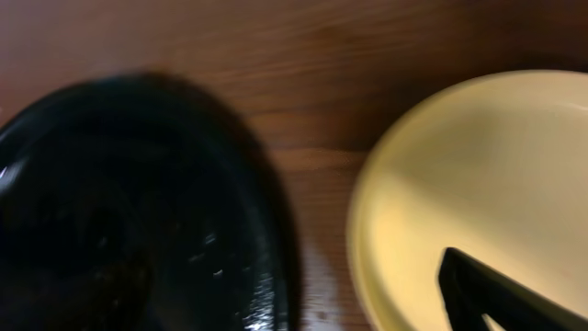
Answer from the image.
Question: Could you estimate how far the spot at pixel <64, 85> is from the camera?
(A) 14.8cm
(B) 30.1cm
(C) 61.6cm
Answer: B

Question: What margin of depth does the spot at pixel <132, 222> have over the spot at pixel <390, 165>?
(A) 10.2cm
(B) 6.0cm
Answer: B

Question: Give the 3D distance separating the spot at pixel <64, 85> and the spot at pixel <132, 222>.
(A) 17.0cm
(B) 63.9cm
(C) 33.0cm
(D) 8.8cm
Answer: A

